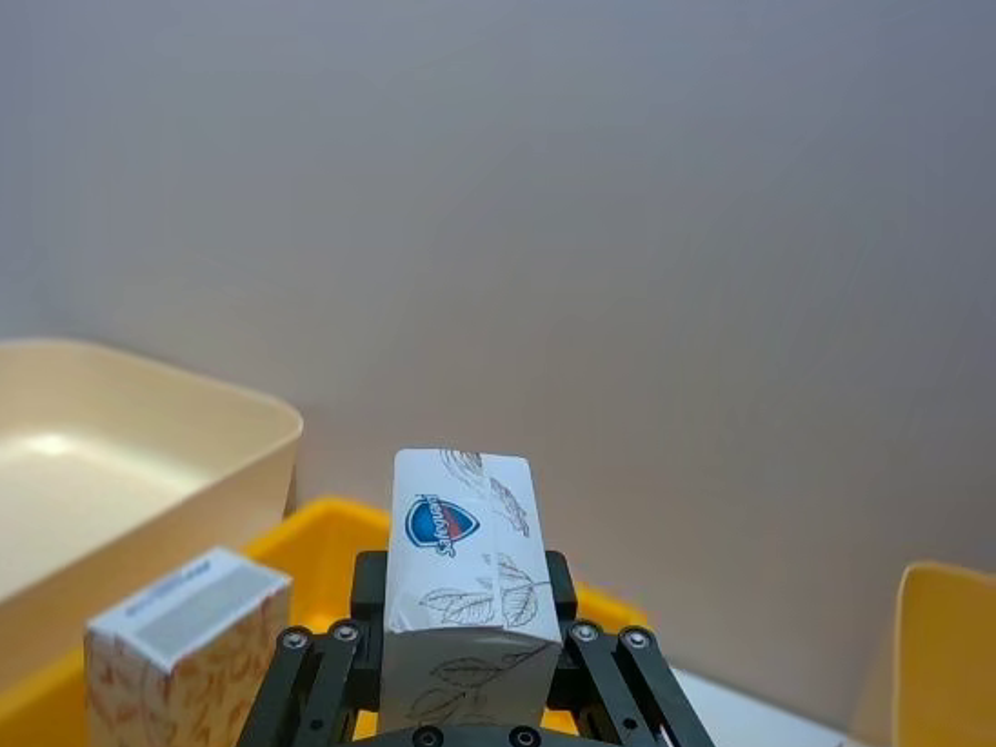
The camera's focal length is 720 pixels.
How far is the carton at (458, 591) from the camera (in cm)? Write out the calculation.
Actual size ≈ 3.3 cm
Edge pixels: (387, 588), (548, 595)
Apparent size = √((548 - 387)² + (595 - 588)²) = 161 px
Distance from the camera = focal length × actual size / apparent size = 720 × 3.3 / 161 = 14.8 cm
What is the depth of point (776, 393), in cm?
36.1
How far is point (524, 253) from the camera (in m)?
0.396
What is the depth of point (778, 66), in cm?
32.5
